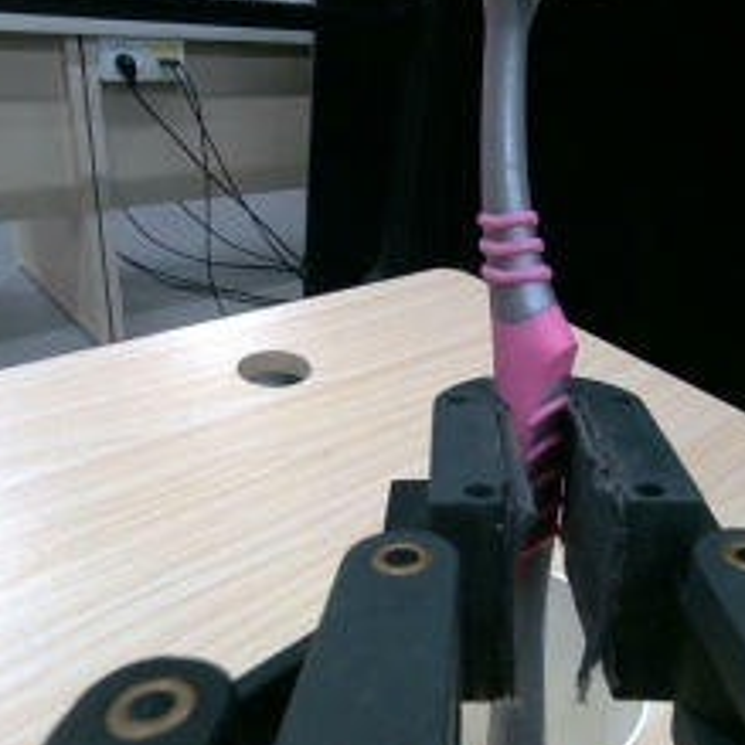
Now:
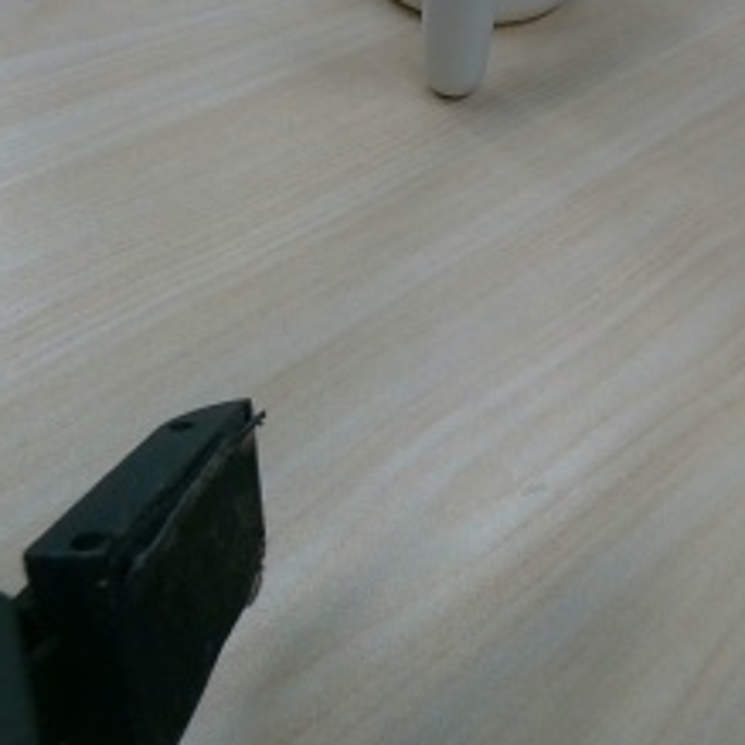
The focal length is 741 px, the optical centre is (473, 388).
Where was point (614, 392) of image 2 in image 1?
out of view
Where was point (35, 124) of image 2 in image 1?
out of view
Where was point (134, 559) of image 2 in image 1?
on the gripper
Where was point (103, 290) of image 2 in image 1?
out of view
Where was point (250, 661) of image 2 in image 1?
out of view
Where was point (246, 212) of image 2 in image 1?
out of view
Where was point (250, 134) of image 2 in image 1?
out of view
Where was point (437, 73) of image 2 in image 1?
out of view
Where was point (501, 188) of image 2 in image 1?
out of view
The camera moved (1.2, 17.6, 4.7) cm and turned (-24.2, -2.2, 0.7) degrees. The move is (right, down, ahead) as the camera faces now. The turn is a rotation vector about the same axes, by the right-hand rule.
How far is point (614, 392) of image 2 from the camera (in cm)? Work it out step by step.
In image 1: out of view, so can't triangulate
Depth by eye ≈ 15.3 cm
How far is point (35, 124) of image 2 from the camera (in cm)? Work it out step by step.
In image 1: out of view, so can't triangulate
Depth by eye ≈ 18.0 cm
